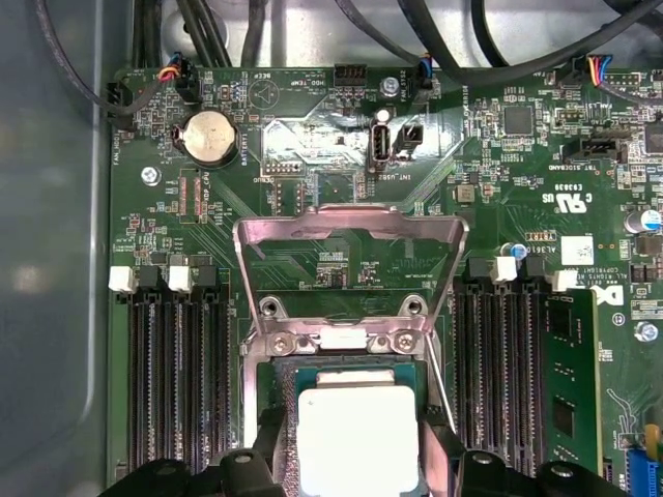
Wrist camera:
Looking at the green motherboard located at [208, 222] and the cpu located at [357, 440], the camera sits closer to the cpu.
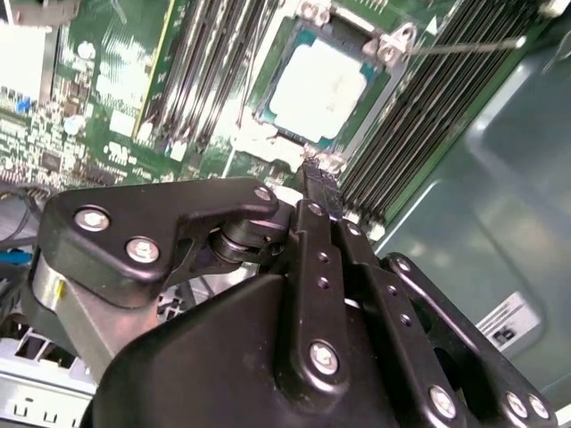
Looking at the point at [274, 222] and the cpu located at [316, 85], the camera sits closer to the point at [274, 222].
